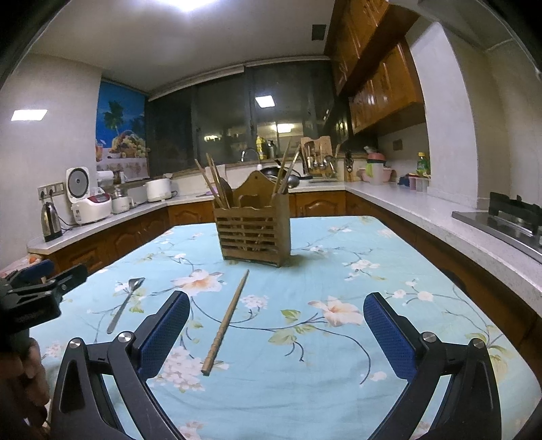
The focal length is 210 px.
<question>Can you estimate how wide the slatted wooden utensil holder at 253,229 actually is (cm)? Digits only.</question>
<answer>15.6</answer>
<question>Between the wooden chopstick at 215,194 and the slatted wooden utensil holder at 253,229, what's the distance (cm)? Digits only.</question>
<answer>11.6</answer>
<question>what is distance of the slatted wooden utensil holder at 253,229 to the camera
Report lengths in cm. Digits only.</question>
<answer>40.1</answer>
